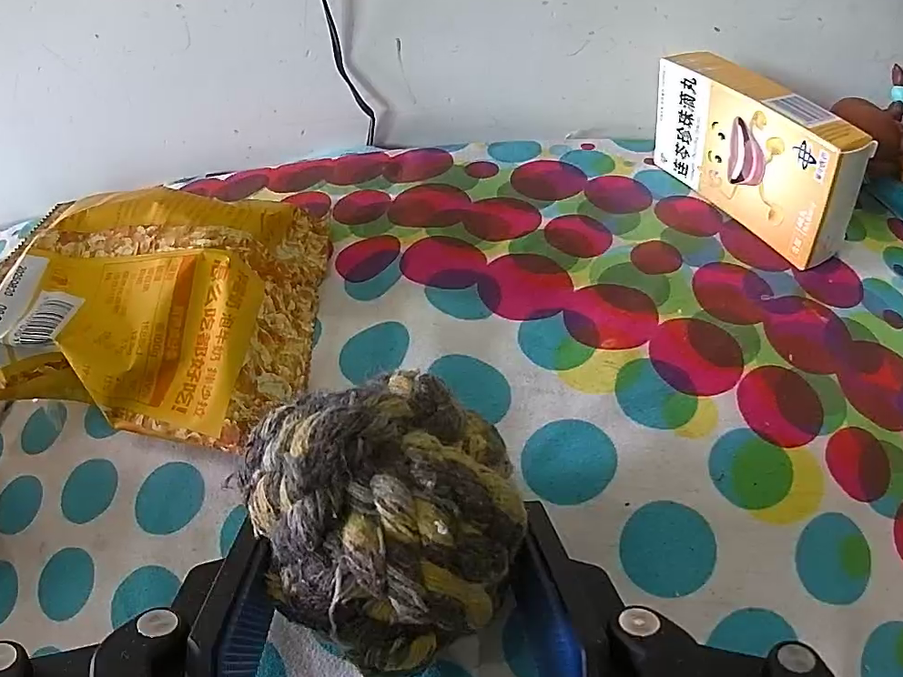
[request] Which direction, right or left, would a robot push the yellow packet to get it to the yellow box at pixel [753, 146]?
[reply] right
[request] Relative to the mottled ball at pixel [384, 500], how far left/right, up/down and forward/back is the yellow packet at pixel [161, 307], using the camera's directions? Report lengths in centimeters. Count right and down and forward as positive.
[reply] [-6.9, -4.0, 7.4]
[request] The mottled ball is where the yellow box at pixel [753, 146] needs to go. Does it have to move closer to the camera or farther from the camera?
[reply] closer
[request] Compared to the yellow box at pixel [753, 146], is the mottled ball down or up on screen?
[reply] down
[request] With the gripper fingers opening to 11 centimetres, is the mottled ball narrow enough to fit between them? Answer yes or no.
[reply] yes
